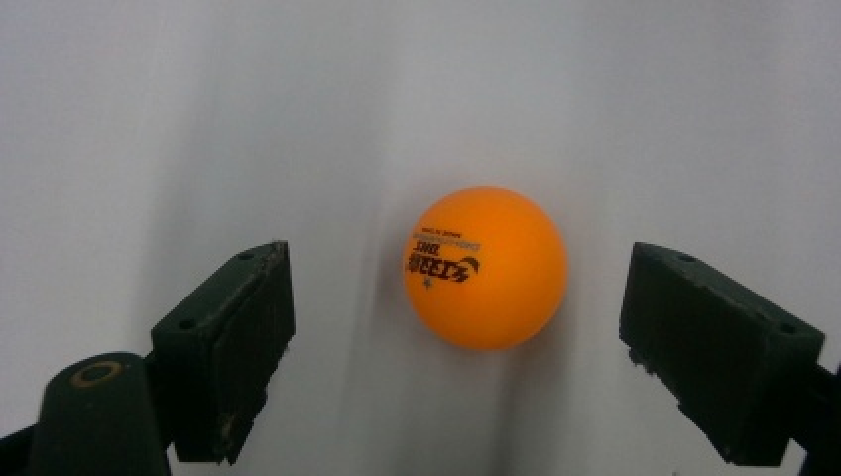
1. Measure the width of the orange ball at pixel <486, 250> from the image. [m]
That'd be about 0.038 m.
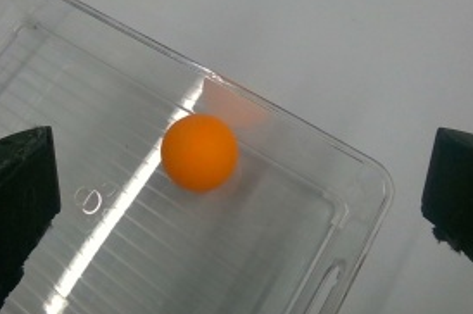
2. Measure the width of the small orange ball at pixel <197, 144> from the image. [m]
That'd be about 0.038 m.
